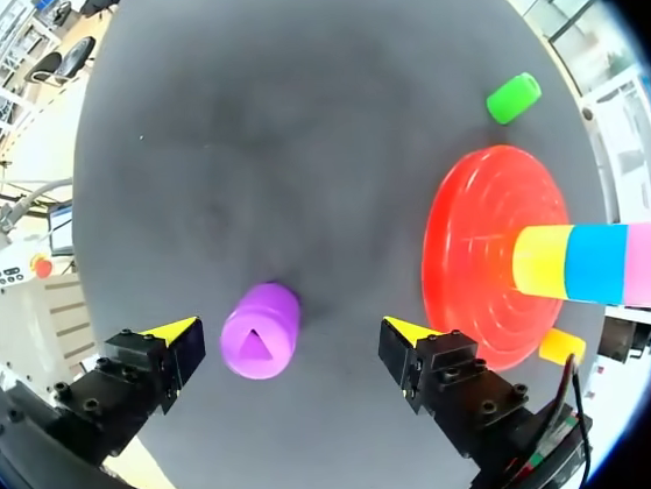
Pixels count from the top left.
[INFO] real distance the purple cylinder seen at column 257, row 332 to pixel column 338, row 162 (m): 0.105
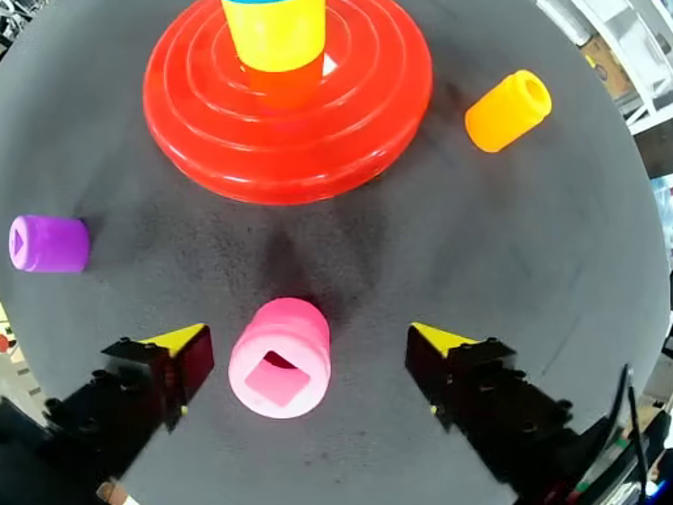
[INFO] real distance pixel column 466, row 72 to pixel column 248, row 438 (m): 0.275
